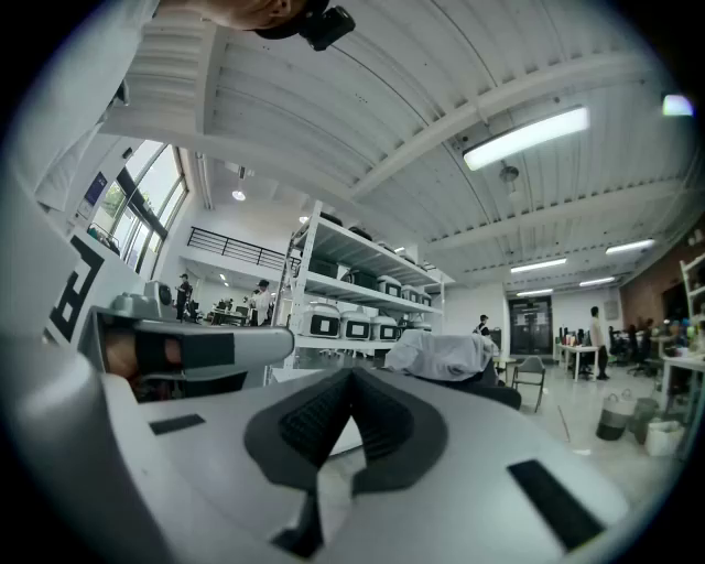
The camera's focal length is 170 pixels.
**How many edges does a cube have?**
Twelve edges

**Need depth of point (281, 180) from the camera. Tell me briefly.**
Estimated at 5.5 ft.

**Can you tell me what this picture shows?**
A fisheye view past a gripper's dark fingers into a bright workshop-like room with white shelves of appliances, tables, chairs and several people.

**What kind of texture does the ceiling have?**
Ridged, corrugated panels

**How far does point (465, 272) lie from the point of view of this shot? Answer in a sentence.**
Its depth is about 12.8 ft.

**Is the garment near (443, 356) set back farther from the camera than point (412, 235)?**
nope

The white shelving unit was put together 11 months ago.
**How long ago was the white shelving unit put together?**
It was put together 11 months ago.

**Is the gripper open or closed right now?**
The gripper is closed, with its fingertips meeting.

